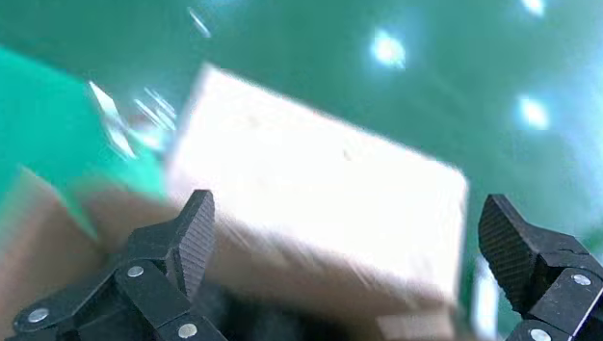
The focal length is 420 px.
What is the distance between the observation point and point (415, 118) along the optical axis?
52.0cm

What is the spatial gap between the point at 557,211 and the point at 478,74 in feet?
0.69

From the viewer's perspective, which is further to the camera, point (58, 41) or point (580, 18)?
point (580, 18)

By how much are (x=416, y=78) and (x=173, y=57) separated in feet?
0.97

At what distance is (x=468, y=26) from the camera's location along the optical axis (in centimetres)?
59.2

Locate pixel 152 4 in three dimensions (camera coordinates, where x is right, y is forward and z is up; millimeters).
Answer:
(-162, 470, 181)

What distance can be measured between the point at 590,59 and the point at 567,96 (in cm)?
9.0

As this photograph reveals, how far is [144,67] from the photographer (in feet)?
1.47

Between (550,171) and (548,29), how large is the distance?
237 mm

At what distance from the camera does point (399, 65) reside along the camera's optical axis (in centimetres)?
53.5

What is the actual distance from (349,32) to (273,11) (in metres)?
0.10

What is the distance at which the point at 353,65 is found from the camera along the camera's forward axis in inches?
20.37

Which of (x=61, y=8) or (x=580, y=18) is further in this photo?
(x=580, y=18)

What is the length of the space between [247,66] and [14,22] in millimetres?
228

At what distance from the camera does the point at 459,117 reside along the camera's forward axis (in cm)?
53.9

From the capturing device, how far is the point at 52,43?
16.96 inches

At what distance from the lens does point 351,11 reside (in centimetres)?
54.4

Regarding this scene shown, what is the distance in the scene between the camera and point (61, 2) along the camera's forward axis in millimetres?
446

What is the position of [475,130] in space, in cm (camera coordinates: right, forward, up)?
(22.7, 53.7, 5.2)

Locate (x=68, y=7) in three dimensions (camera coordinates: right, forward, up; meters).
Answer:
(-0.239, 0.447, 0.168)
